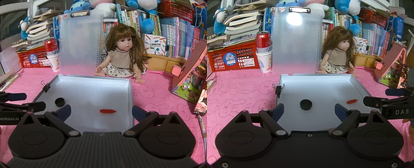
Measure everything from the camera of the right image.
Depth to the red crate at <234, 58>, please. Round it.
Close to 38cm.

How wide is the black round cap at <306, 104> from the gripper's point of view? Round it.
My estimate is 3cm.

